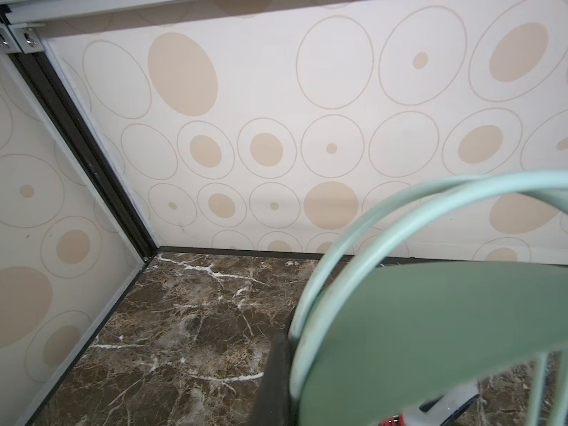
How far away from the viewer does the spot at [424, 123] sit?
About 34.3 cm

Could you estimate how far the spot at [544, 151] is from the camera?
About 33.5 cm

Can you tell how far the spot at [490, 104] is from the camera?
About 31.4 cm

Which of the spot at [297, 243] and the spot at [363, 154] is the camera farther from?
The spot at [297, 243]

